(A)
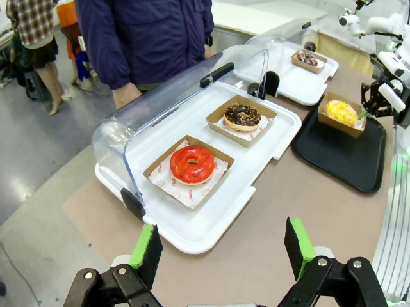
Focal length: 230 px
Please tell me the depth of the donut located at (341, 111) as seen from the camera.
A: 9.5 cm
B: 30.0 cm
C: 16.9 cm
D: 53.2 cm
D

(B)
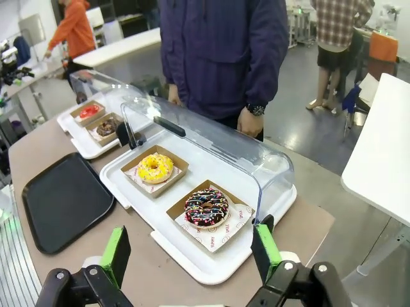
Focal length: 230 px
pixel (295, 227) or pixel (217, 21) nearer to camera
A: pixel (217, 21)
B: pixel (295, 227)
B

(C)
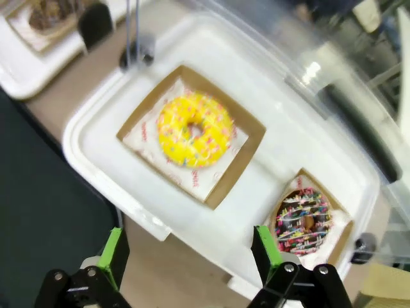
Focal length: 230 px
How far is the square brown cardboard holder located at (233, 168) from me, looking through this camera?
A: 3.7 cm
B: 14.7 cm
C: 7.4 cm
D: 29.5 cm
D

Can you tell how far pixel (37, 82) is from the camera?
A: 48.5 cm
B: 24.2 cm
B

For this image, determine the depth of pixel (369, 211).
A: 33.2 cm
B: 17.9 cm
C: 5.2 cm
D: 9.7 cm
A

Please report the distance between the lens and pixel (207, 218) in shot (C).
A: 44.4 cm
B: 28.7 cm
B

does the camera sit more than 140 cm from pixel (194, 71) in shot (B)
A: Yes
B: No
B

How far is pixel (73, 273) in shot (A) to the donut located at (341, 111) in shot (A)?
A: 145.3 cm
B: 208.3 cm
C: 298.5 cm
A

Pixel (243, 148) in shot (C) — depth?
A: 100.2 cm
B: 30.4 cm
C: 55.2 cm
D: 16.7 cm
B

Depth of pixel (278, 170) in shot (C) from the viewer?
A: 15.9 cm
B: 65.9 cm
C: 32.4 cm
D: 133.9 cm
C

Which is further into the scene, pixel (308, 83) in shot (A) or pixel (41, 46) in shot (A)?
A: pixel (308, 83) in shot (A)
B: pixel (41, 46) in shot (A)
B

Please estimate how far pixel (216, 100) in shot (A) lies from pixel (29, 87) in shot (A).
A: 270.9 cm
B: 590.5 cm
A

